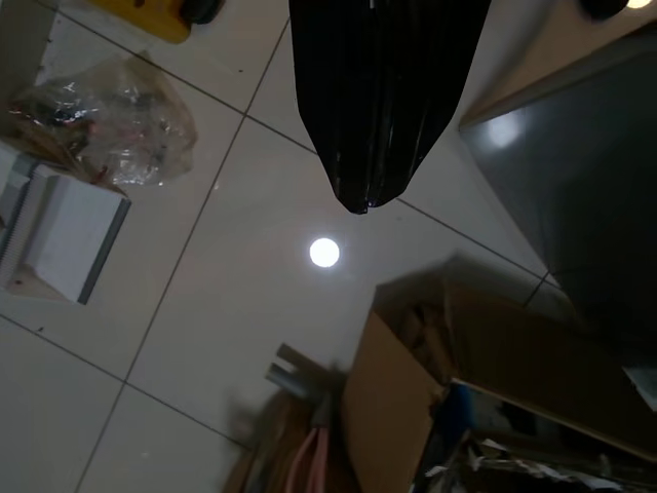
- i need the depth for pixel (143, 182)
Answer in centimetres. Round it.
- 73cm
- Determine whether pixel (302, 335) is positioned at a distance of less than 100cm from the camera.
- yes
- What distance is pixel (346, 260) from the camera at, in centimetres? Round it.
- 77cm
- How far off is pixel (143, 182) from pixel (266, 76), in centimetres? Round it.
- 29cm
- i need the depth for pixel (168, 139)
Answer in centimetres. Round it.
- 71cm
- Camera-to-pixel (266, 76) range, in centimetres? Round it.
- 70cm
